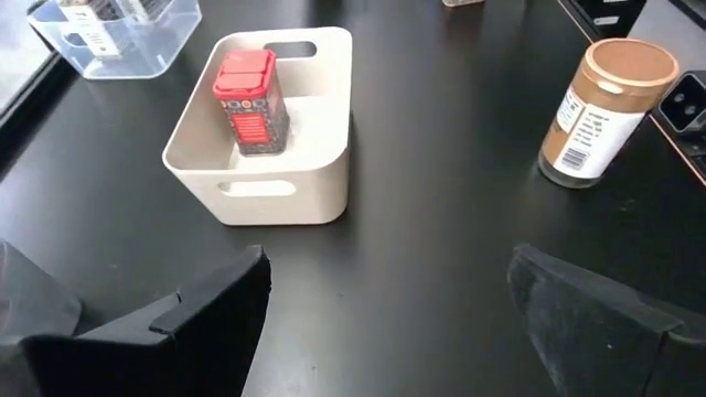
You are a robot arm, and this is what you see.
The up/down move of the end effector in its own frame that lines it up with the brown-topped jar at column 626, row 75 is 5.4 centimeters up.
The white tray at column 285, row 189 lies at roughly 28.9 centimeters from the camera.
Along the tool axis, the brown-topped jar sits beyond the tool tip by 17.6 centimeters.
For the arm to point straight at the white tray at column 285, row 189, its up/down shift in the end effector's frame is 3.4 centimeters down.
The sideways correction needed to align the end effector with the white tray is 6.8 centimeters left.
